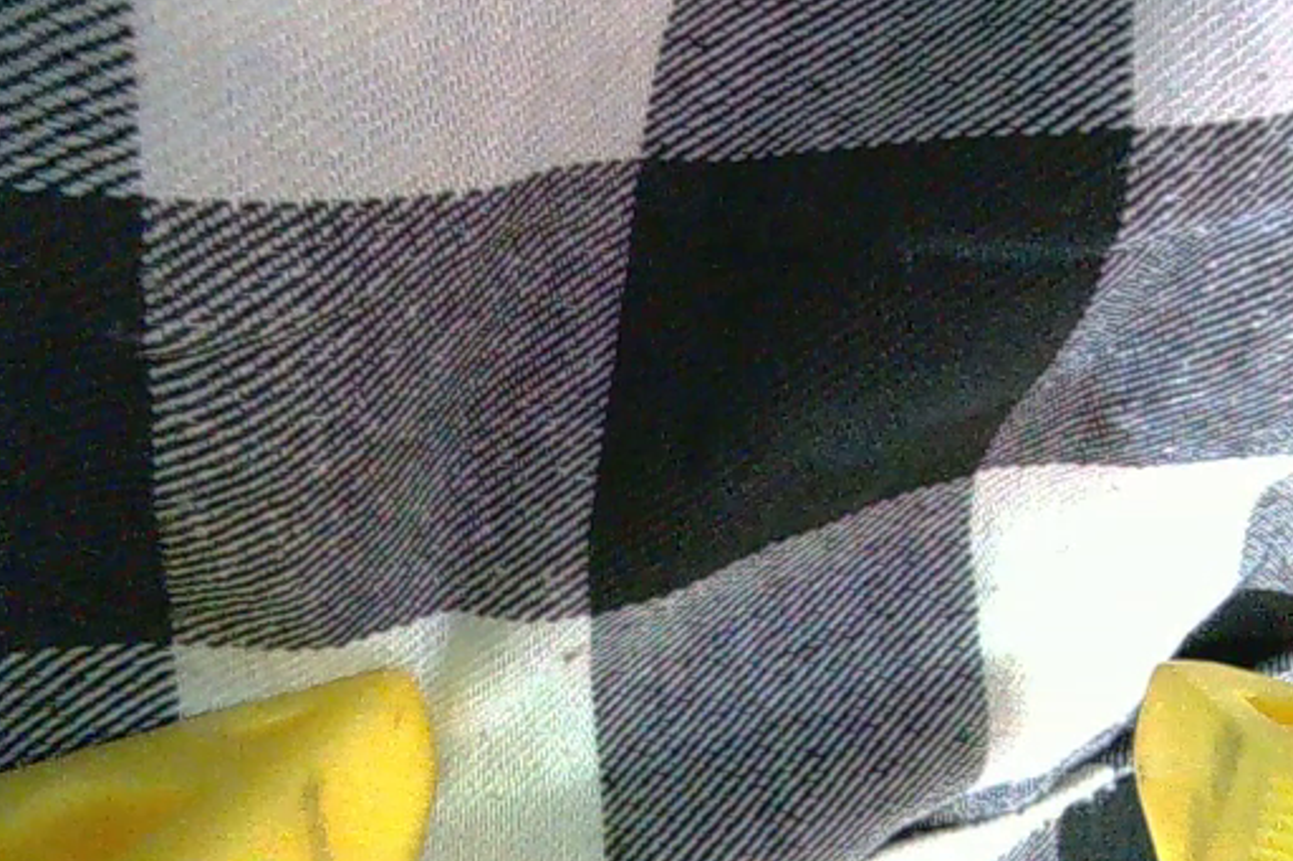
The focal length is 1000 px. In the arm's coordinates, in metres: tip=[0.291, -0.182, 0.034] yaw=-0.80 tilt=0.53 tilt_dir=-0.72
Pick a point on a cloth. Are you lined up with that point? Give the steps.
Cloth: at (771, 261)
Spot straight below the gripper: (770, 716)
Gap right in the image ≈ 0.005 m
Gap up in the image ≈ 0.043 m
Image right, in the arm's axes = (cos(yaw), sin(yaw)) = (cos(-0.80), sin(-0.80)) = (0.697, -0.717)
Image up, in the arm's axes = (-sin(yaw), cos(yaw)) = (0.717, 0.697)
Move = gap right × image right + gap up × image up = 0.005 × (0.697, -0.717) + 0.043 × (0.717, 0.697) = (0.034, 0.026) m
Target = tip + move = (0.291, -0.182) + (0.034, 0.026) = (0.325, -0.156) m
Distance to move = √(0.034² + 0.026²) = 0.043 m
Lined up (within 0.02 m)? 0.043 ≥ 0.02, so no
